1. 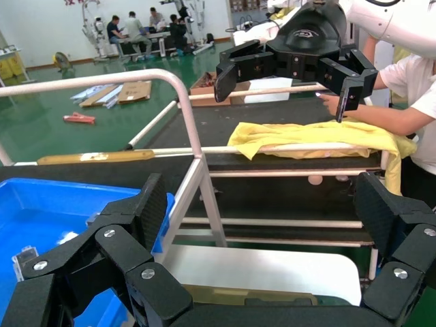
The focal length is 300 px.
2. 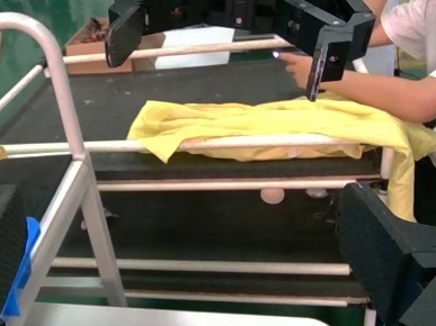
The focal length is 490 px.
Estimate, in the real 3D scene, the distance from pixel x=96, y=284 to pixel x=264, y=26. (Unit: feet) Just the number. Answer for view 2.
2.5
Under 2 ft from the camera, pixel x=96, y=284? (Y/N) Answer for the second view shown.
N
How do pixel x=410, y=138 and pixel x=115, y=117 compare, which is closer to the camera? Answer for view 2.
pixel x=410, y=138
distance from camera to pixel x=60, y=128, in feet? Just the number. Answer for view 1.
14.9
